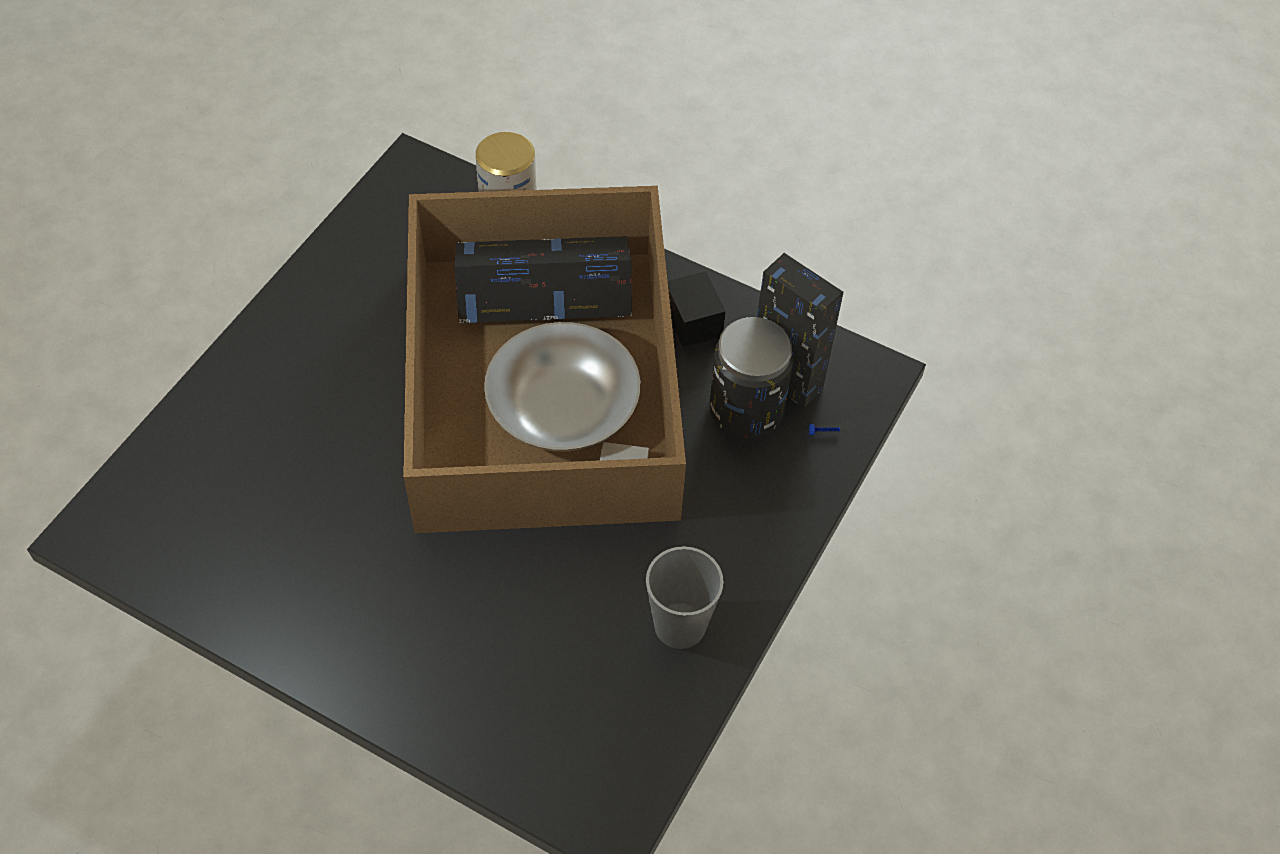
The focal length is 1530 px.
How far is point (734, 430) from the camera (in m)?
1.785
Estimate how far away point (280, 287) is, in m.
1.908
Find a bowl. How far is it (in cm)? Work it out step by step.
Location: (562, 386)
Endpoints: (484, 387), (639, 387)
Apparent size = 639 − 484 = 155 px
Actual size ≈ 18.1 cm
Depth = focal length × actual size ÷ apparent size = 1530 × 18.1 ÷ 155 = 178.7 cm
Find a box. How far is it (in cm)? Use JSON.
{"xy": [802, 321], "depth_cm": 170.9}
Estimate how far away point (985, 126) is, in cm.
330.7
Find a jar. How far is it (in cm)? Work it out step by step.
Location: (751, 377)
Endpoints: (743, 437), (758, 317)
Apparent size = √((758 − 743)² + (437 − 317)²) = 121 px
Actual size ≈ 14.5 cm
Depth = focal length × actual size ÷ apparent size = 1530 × 14.5 ÷ 121 = 183.3 cm
